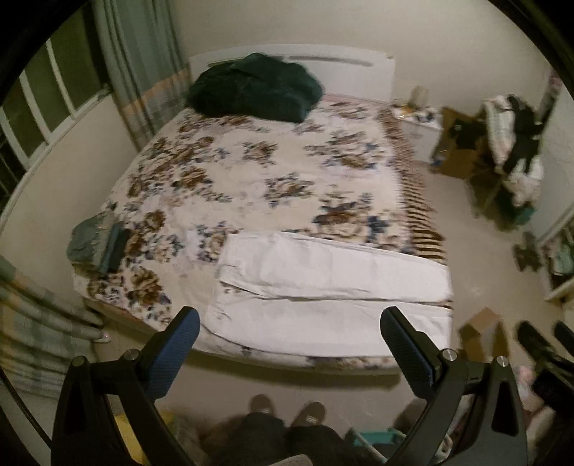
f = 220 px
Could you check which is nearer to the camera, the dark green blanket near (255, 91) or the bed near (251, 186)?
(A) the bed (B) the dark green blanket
(A) the bed
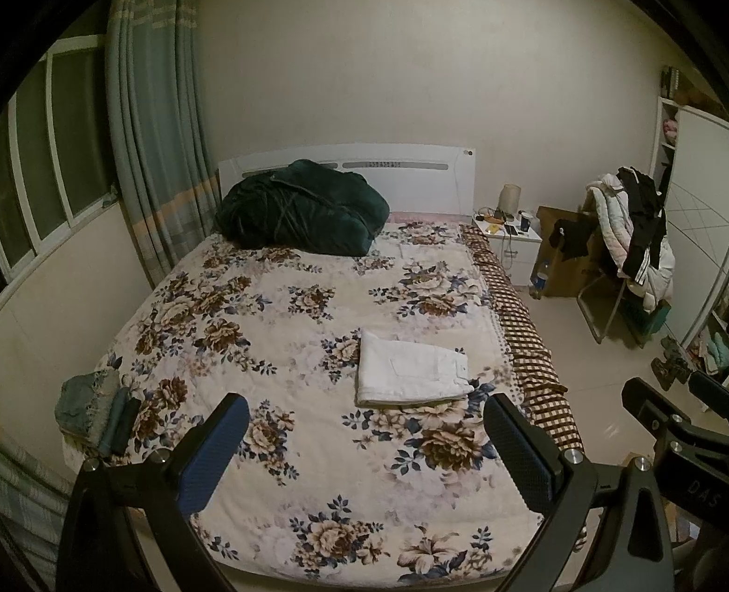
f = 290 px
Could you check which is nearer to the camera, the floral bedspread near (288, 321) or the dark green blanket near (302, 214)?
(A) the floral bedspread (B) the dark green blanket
(A) the floral bedspread
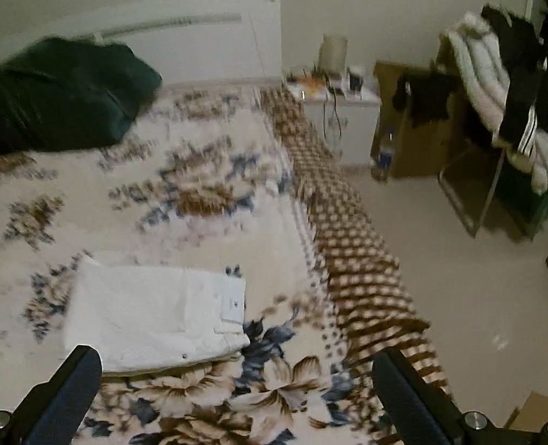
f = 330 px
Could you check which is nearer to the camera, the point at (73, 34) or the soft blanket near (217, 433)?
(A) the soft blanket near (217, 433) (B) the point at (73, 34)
(A) the soft blanket near (217, 433)
